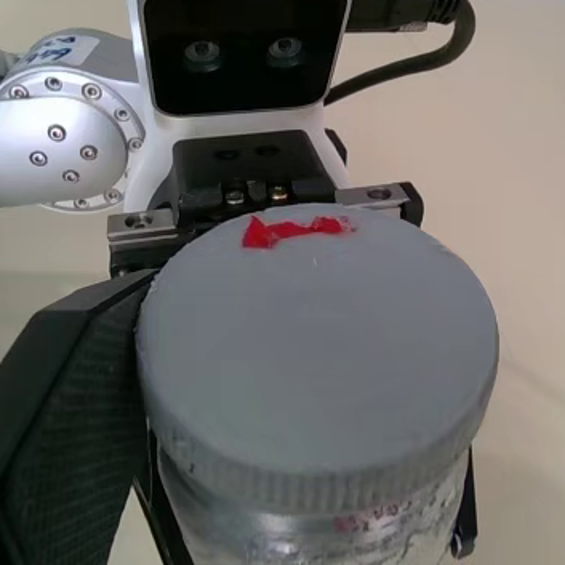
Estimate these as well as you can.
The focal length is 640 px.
the grey lid at pixel 319,367 camera depth:
7.9 cm
the grey lid at pixel 319,367 - width:
4.6 cm
